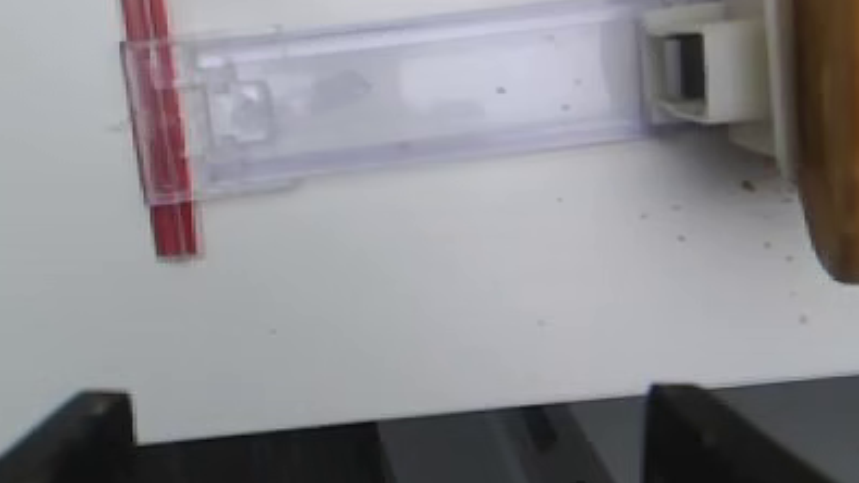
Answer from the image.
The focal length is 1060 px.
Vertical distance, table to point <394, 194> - 0.0 centimeters.
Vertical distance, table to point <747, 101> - 4.9 centimeters.
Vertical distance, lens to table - 25.7 centimeters.
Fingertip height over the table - 14.3 centimeters.
